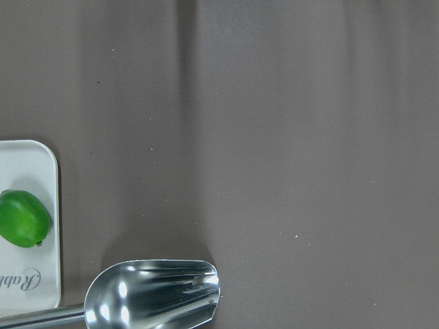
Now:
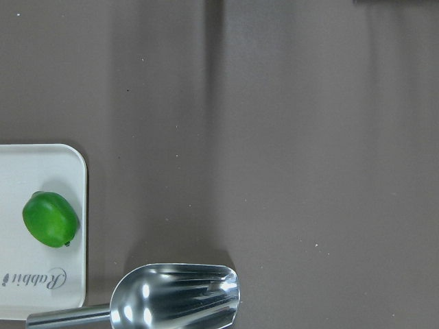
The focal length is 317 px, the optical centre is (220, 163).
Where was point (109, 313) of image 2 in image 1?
[83, 313]
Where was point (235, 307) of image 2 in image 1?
[216, 302]
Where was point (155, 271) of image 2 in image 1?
[133, 268]
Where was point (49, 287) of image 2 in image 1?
[23, 288]
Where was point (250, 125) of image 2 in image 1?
[226, 116]
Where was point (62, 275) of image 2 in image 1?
[36, 275]
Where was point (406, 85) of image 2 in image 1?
[384, 71]
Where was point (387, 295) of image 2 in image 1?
[368, 284]
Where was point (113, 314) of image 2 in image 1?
[88, 314]
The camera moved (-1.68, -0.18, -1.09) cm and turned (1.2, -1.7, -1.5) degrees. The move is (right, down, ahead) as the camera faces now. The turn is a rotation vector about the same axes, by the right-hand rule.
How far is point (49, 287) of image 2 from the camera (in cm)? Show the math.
Same point in image 1: (23, 288)
Lens distortion: small
With the camera's turn undone = (23, 288) rotated by (-1.2, 1.7, 1.5) degrees = (31, 288)
Parallax in x = 31 - 49 = -18 px
Pixels from centre = 31 - 220 = -189 px
Depth = (focal length × move right - pixels from centre × move ahead) / parallax = (317 × (-1.68) - (-189) × (-1.09)) / (-18) = (-532.56 - 206.01) / (-18) = -738.57 / (-18) = 41.0 cm
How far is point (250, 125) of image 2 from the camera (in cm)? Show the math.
Same point in image 1: (226, 116)
Lens distortion: small
With the camera's turn undone = (226, 116) rotated by (-1.2, 1.7, 1.5) degrees = (237, 123)
Parallax in x = 237 - 250 = -13 px
Pixels from centre = 237 - 220 = 17 px
Depth = (focal length × move right - pixels from centre × move ahead) / parallax = (317 × (-1.68) - 17 × (-1.09)) / (-13) = (-532.56 - (-18.53)) / (-13) = -514.03 / (-13) = 39.5 cm
